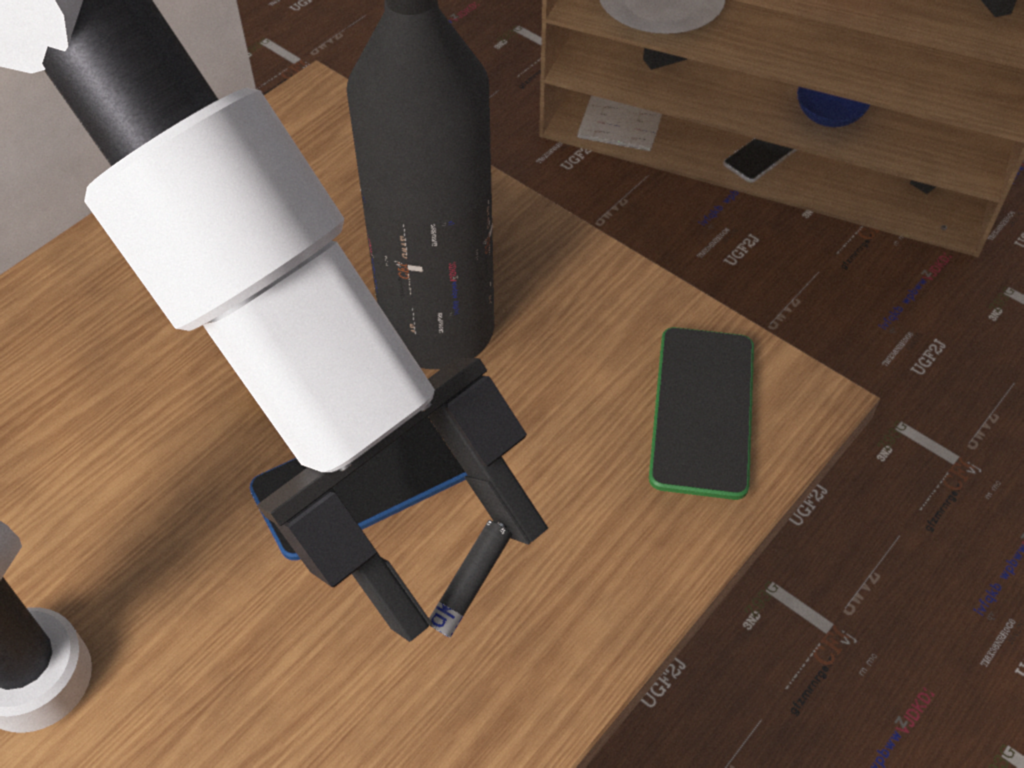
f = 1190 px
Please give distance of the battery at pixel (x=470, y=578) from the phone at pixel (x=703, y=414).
18.1 inches

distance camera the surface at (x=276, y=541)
31.5 inches

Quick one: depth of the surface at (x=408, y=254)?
31.3 inches

